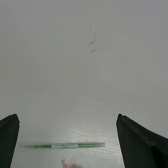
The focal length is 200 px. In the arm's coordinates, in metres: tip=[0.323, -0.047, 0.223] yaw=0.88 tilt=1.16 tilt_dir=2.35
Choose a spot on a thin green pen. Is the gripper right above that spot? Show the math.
Thin green pen: pixel (63, 145)
Spot straight below the gripper: (45, 137)
Gap right in the picture ≈ 0.032 m
Gap up in the picture ≈ -0.015 m
Picture right, in the arm's axes = (cos(yaw), sin(yaw)) = (cos(0.88), sin(0.88)) = (0.637, 0.771)
Picture up, in the arm's axes = (-sin(yaw), cos(yaw)) = (-0.771, 0.637)
Move = gap right × picture right + gap up × picture up = 0.032 × (0.637, 0.771) + (-0.015) × (-0.771, 0.637) = (0.032, 0.015) m
Target = tip + move = (0.323, -0.047) + (0.032, 0.015) = (0.355, -0.032) m
Length of the move = √(0.032² + 0.015²) = 0.035 m
Lined up (within 0.02 m)? 0.035 ≥ 0.02, so no
